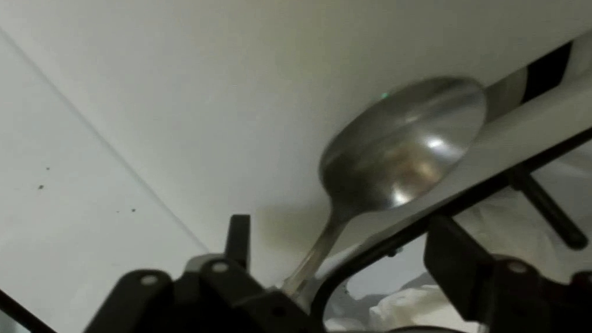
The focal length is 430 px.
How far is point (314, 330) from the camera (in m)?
0.09
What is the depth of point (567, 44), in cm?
14.4
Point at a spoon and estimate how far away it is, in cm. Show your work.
Pixel: (389, 156)
Edge pixels: (336, 135), (397, 206)
Span in the image = sqrt((397 - 336)^2 + (206 - 135)^2) = 94 px
True span ≈ 3.0 cm
Depth = focal length * true span / span in the image = 430 * 3.0 / 94 = 13.7 cm
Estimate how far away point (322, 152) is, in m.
0.16
